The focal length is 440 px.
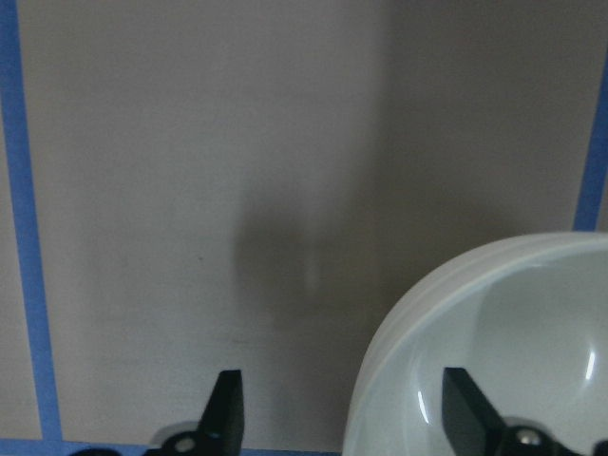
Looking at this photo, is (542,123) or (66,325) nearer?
(542,123)

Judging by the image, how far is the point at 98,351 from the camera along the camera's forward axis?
0.22 metres

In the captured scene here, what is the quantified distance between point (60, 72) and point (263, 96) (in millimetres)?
84

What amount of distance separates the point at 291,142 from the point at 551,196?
118mm

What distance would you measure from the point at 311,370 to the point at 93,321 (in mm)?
108

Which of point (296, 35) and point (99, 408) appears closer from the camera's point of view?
point (296, 35)

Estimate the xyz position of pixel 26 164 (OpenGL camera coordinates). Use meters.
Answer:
(-0.125, 0.027, -0.193)

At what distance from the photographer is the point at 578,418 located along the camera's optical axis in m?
0.20

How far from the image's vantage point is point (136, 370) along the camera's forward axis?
0.22 meters

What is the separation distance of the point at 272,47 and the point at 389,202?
0.268 ft

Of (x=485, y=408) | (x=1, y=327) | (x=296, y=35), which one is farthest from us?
(x=1, y=327)

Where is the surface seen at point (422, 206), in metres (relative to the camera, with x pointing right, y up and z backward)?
(0.049, 0.009, -0.198)

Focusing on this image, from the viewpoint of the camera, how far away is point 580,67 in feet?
0.60

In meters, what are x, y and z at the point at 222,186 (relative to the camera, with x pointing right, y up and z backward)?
(-0.039, 0.018, -0.196)

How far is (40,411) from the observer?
0.745ft

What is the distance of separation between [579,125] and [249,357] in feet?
0.60

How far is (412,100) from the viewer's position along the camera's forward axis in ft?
0.61

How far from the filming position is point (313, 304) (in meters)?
0.21

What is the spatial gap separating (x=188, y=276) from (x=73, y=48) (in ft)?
0.35

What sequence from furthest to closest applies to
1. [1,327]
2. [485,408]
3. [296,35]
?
[1,327]
[296,35]
[485,408]

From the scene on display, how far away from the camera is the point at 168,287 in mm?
210

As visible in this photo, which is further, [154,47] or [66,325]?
[66,325]

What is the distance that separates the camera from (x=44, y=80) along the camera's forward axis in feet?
0.60
